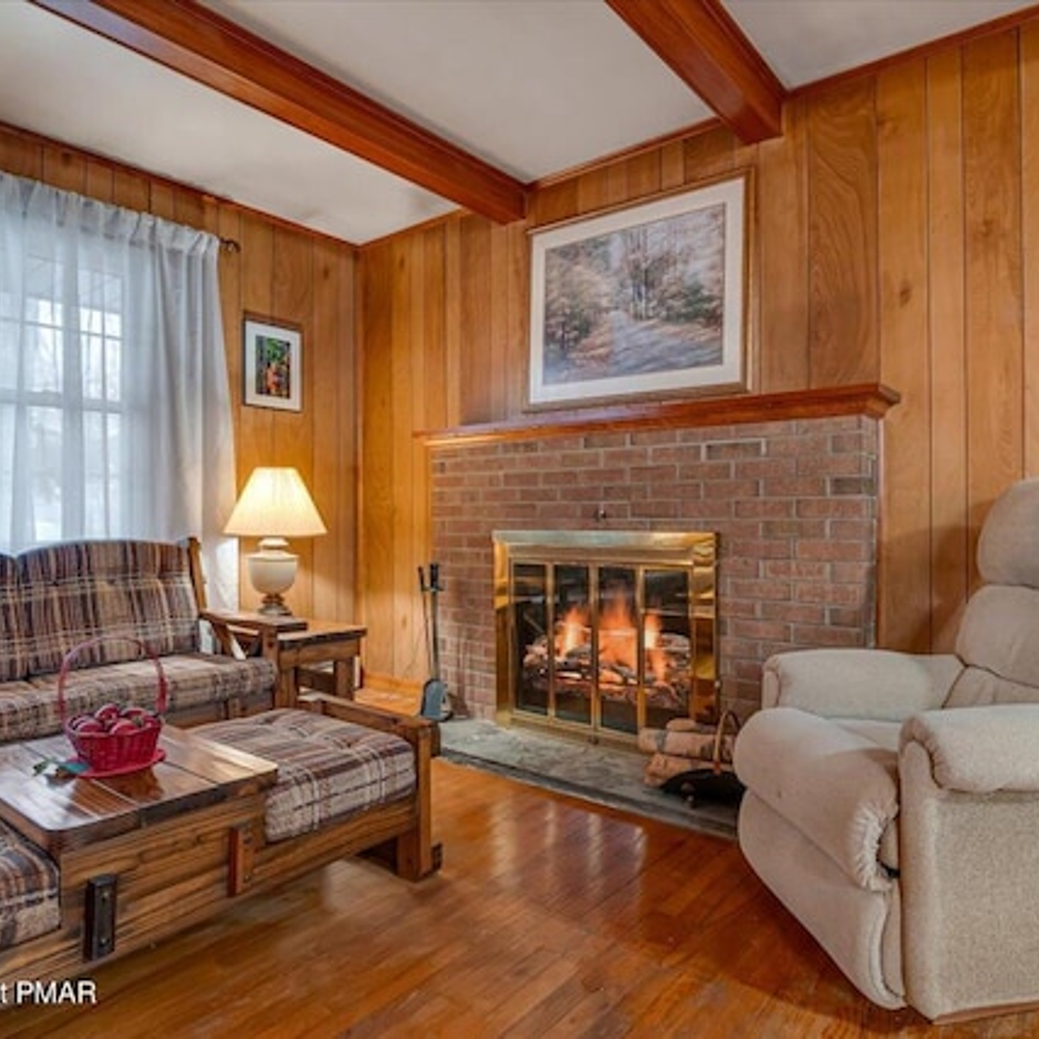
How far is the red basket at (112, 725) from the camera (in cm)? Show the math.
Edges: (111, 633), (111, 777)
Physical size: about 30.2 cm
Size in the image = 777 - 633 = 144 px
Focal length: about 750 px
Distance = focal length * physical size / size in the image = 750 * 30.2 / 144 = 157.3 cm
